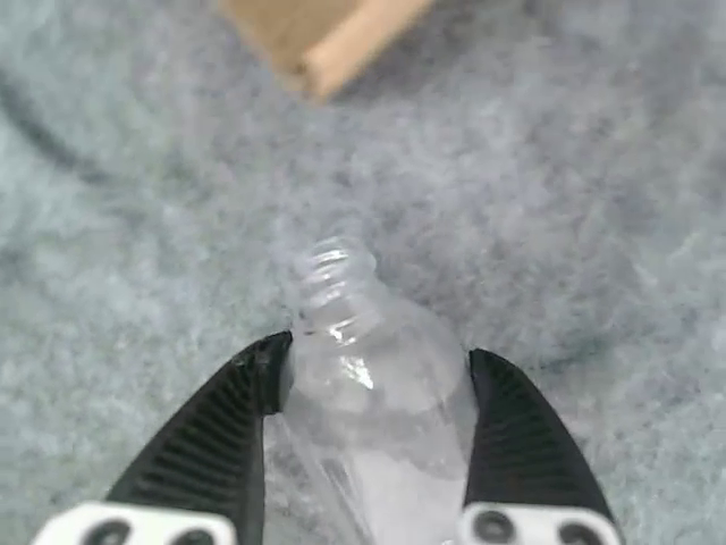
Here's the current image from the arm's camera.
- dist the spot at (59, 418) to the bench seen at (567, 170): 150mm.
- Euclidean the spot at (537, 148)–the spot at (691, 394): 93mm.
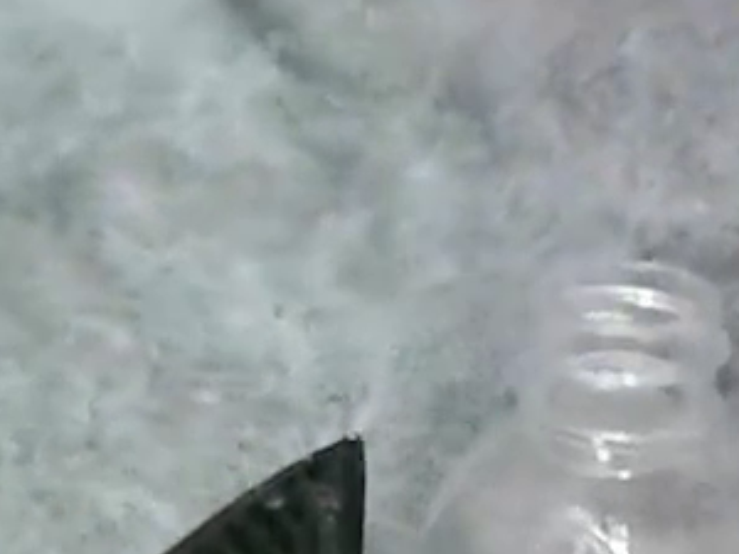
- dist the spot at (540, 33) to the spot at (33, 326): 68mm.
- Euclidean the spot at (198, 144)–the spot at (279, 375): 29mm.
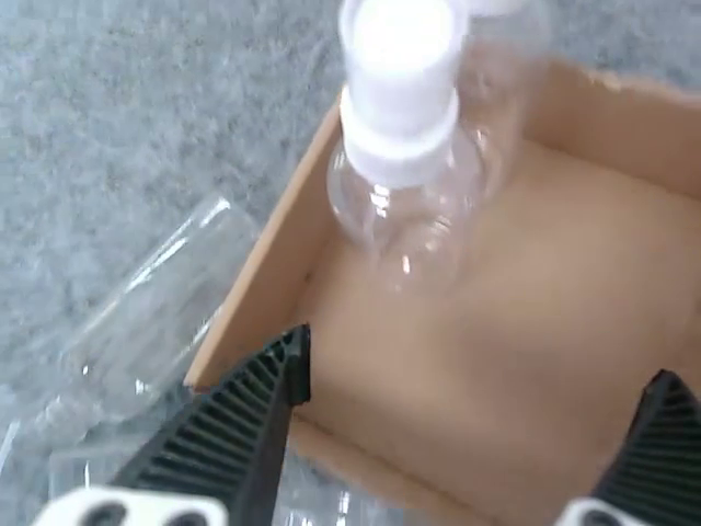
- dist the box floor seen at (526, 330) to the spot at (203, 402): 140mm.
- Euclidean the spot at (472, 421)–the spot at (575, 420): 38mm.
